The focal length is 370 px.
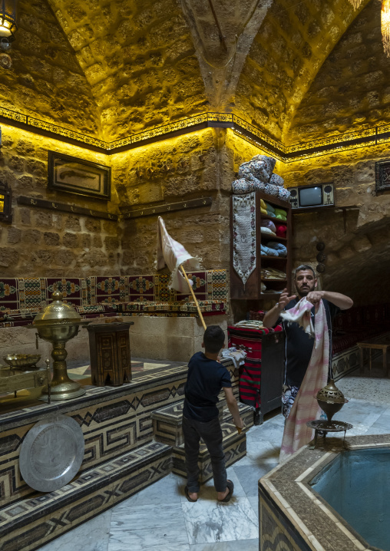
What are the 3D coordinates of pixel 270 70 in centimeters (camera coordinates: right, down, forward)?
(100, -271, 495)

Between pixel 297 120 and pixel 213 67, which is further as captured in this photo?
pixel 297 120

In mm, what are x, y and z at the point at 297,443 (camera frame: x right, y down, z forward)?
(775, 1268, 2820)

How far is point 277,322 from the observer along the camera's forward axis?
9.73 ft

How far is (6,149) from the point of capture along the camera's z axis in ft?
13.2

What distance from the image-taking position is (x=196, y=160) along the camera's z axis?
15.3 ft

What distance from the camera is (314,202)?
16.7ft

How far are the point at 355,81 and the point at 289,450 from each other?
4892mm

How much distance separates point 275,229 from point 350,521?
12.0 feet

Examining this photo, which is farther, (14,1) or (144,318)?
(144,318)

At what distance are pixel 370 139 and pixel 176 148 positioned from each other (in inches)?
103

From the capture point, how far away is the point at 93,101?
5.10m

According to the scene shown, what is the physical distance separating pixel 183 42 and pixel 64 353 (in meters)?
3.78

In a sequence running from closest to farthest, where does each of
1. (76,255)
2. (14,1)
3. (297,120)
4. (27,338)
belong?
(14,1) → (27,338) → (76,255) → (297,120)

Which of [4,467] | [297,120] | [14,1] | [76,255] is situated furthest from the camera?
[297,120]

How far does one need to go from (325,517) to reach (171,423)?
2.00m

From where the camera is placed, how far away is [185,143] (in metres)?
4.76

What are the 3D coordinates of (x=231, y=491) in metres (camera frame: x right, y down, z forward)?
(0.25, 1.50, 2.58)

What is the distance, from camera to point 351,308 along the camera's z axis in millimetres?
7688

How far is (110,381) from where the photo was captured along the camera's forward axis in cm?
309

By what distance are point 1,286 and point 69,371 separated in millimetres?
1131

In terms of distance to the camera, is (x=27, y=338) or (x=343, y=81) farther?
(x=343, y=81)

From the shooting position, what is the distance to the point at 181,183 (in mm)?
4781
